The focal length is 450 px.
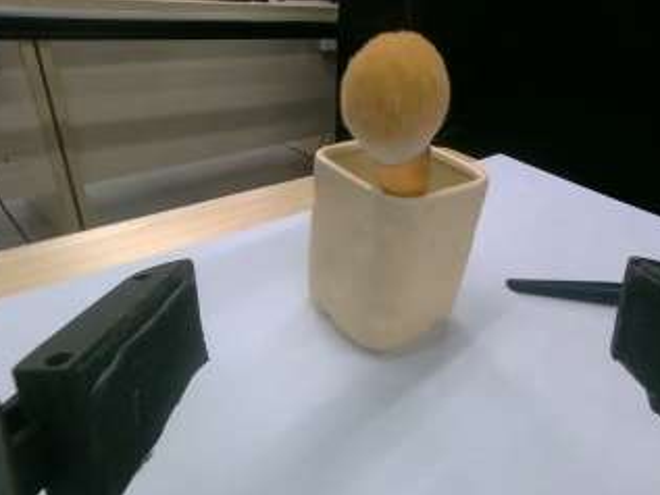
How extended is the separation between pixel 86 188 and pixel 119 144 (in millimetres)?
226

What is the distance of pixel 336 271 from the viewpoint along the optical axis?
26.8 cm

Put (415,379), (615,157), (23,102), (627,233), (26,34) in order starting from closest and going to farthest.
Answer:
(415,379)
(627,233)
(615,157)
(26,34)
(23,102)

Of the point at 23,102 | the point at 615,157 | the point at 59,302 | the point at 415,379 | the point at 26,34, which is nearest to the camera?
the point at 415,379

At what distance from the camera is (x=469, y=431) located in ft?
0.769

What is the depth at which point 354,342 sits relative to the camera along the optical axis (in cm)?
28.6

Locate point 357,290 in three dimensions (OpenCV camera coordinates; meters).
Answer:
(0.016, 0.024, 0.257)

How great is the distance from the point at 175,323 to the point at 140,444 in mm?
21

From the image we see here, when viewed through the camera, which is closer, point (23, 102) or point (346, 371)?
point (346, 371)

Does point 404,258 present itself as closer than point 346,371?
Yes

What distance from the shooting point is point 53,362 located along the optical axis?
0.206 ft

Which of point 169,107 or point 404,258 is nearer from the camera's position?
point 404,258

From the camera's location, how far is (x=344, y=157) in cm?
27.7

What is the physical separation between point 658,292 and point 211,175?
1871mm

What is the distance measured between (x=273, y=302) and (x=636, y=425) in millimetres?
232

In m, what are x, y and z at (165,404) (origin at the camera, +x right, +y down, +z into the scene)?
(-0.029, 0.028, 0.081)

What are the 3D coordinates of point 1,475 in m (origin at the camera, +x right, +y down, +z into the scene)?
(-0.034, 0.024, 0.050)

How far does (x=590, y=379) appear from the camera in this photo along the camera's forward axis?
0.887 ft

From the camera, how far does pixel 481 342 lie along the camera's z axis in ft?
0.962

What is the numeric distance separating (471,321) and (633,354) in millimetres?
231

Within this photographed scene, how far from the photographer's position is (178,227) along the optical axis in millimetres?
426

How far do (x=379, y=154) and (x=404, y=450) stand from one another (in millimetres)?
146

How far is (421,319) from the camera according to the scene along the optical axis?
0.905 ft
